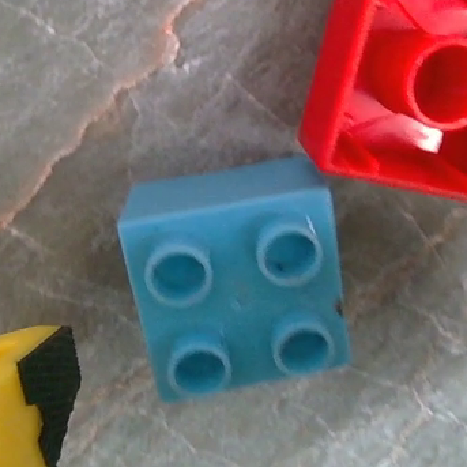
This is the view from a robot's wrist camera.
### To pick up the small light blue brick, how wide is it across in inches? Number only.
1.2

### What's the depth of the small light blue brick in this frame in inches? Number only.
3.1

